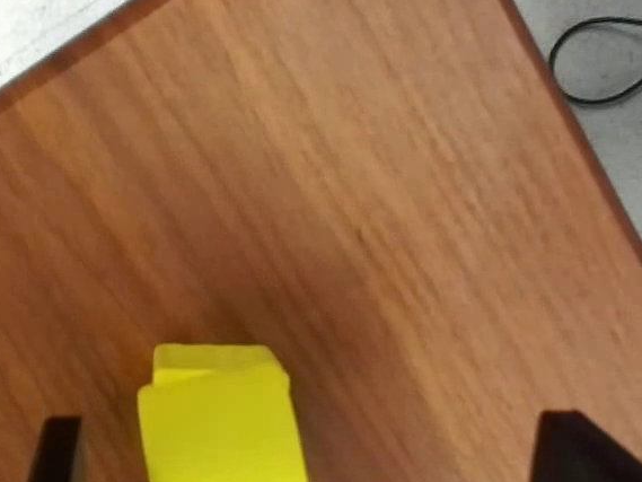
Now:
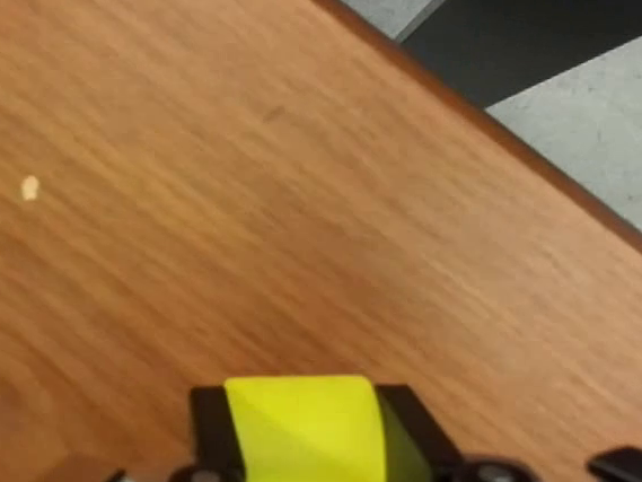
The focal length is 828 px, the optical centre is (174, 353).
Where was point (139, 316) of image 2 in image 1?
out of view
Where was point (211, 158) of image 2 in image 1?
out of view
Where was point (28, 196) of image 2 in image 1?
out of view
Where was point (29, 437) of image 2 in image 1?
out of view
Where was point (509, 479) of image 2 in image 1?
on the gripper
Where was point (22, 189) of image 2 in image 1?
out of view
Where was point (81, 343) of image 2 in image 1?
out of view
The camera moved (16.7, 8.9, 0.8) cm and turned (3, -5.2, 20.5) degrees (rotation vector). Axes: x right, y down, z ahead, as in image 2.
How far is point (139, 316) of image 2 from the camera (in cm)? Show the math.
In image 1: out of view, so can't triangulate
Depth by eye ≈ 19.6 cm
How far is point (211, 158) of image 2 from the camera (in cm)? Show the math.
In image 1: out of view, so can't triangulate
Depth by eye ≈ 19.1 cm
